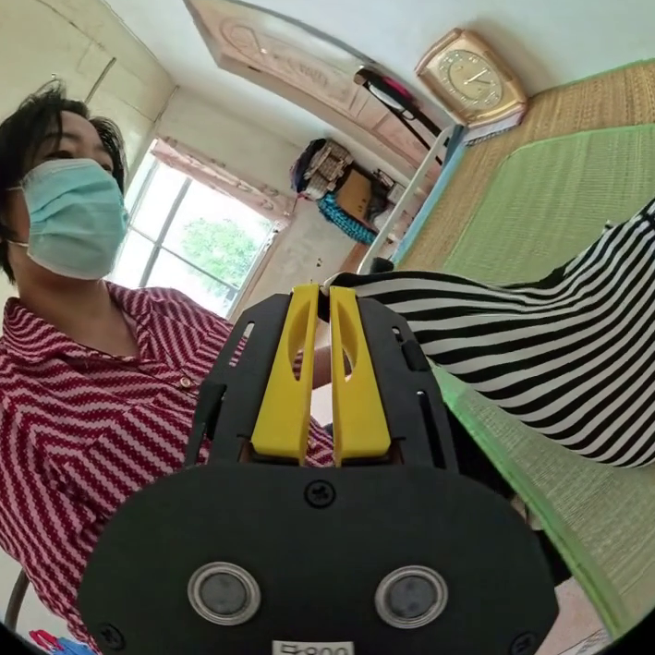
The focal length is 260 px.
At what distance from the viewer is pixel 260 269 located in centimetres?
353.7

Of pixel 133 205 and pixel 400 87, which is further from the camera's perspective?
pixel 133 205

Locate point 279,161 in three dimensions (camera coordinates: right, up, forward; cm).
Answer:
(-62.7, 214.2, 286.8)

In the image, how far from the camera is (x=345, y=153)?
221.9 cm

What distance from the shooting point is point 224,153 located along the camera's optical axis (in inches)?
106.91

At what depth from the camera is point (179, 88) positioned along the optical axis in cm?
213.8

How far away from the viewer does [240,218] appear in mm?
3340

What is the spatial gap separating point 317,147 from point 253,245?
1800 mm

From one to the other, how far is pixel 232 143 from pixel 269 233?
1356mm

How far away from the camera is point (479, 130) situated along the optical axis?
0.842 m

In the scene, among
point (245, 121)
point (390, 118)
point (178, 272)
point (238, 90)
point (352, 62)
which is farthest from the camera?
point (178, 272)

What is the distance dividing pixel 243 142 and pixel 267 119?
0.516 metres

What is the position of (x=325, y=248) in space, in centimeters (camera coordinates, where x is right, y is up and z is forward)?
(-2.5, 109.9, 346.7)

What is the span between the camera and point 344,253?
3.537m

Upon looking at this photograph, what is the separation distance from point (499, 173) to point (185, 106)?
3.829m

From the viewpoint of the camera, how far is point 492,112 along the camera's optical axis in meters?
0.736

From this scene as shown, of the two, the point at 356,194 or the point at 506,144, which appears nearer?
the point at 506,144

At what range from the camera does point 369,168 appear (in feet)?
7.847

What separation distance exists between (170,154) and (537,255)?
3955 millimetres

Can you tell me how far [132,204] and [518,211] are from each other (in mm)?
4546

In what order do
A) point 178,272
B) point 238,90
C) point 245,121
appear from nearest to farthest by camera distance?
point 238,90
point 245,121
point 178,272

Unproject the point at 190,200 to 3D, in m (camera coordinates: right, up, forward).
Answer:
(-2.026, 1.825, 3.165)

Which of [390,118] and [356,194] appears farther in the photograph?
[356,194]
